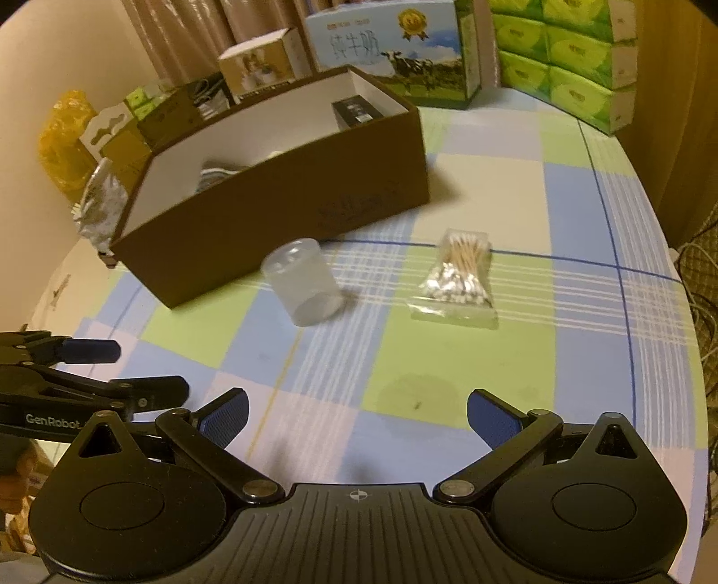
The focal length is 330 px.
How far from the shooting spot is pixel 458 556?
40 millimetres

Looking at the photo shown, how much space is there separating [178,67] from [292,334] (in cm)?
200.1

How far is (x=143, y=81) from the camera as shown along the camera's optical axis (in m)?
1.337

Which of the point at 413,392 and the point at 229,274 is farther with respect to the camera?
the point at 229,274

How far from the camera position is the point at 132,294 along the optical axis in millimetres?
408

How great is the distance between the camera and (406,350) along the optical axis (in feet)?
0.888

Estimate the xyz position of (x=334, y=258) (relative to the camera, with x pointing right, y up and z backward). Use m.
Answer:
(-0.024, 0.055, -0.350)

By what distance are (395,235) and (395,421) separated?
0.635ft

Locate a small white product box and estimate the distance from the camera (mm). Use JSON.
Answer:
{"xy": [260, 63], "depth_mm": 469}

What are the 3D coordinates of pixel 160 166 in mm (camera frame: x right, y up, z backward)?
(-314, 230, -435)

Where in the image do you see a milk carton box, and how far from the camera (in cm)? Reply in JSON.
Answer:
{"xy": [390, 49], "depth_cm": 42.8}

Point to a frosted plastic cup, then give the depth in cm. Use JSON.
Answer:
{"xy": [304, 283], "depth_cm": 27.1}

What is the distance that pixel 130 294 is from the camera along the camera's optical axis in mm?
410

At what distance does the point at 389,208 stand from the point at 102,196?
3.821 feet

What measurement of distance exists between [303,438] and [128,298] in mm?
352

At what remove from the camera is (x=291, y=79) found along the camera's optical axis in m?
0.503

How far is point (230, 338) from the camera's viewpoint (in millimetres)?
320

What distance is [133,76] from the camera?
1258mm

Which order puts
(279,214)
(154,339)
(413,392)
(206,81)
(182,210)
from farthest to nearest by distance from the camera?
(206,81)
(154,339)
(279,214)
(182,210)
(413,392)

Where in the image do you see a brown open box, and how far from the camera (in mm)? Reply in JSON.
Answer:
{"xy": [278, 197], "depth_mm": 302}

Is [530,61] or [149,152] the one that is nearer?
[530,61]
